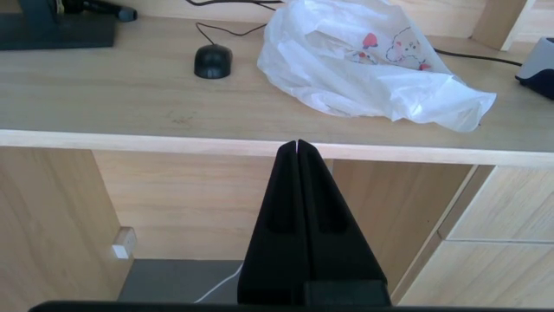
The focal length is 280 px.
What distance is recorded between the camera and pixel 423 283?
1.367ft

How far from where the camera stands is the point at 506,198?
1.043ft

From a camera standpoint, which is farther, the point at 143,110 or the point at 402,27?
the point at 402,27

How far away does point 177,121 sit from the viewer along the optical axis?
287 mm

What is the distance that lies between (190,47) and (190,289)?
926mm

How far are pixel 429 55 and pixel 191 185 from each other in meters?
0.755

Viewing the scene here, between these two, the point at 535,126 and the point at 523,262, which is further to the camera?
the point at 523,262

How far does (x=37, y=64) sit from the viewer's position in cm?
38.6

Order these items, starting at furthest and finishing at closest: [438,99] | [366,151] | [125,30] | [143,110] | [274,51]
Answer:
[125,30] > [274,51] > [143,110] > [366,151] > [438,99]

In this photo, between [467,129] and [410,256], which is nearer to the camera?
[467,129]

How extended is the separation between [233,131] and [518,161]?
0.281 m

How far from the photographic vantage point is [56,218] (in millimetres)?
711

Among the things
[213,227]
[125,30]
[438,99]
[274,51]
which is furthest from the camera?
[213,227]

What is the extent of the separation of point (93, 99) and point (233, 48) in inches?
9.84

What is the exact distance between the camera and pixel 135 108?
0.999 ft

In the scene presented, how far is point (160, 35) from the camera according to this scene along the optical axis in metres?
0.522

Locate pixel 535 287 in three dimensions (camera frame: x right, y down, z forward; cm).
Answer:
(39.9, 19.0, 42.7)

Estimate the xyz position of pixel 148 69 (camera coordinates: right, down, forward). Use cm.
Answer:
(-17.5, -12.9, 39.5)

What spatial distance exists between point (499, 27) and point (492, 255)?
1.663ft

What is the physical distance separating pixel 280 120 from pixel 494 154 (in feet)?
0.690

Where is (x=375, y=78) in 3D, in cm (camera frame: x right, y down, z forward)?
(8.9, -7.3, 24.6)

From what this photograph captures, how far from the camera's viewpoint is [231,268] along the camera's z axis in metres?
1.141

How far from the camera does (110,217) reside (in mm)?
959
